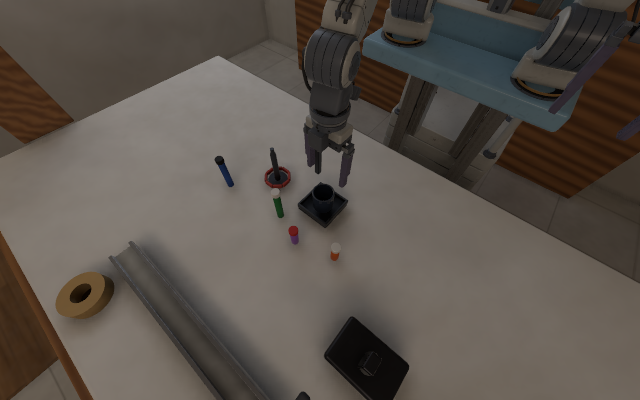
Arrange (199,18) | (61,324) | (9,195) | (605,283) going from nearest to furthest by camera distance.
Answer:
(61,324) → (605,283) → (9,195) → (199,18)

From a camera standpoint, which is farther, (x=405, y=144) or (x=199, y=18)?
(x=199, y=18)

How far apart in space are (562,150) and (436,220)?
1531mm

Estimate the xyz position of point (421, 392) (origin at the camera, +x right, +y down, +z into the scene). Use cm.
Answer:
(18.6, 35.3, 45.5)

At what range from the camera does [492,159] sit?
1055 millimetres

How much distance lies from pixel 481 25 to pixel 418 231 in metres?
0.581

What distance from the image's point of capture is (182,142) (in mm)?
802

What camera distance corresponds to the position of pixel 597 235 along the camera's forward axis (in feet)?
5.080

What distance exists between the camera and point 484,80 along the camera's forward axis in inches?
23.70

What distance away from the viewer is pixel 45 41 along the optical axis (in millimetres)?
1613

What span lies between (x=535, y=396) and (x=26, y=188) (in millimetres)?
1301

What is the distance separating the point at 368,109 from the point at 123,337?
218.6 centimetres

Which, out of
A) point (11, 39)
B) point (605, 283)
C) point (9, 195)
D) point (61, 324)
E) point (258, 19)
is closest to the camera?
point (61, 324)

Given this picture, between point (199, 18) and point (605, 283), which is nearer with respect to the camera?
point (605, 283)

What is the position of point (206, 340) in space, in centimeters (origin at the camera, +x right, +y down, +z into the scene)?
(-21.8, 26.9, 47.6)

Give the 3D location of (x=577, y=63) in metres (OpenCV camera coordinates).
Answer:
(0.522, -0.277, 0.502)

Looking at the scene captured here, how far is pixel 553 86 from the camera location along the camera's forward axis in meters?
0.579

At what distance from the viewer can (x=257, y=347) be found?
491mm

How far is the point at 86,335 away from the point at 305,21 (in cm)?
247.0

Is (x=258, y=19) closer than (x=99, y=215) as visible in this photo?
No

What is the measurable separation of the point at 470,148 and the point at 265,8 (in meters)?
2.776

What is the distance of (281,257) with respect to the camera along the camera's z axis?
23.37 inches

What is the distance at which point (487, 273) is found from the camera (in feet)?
1.898
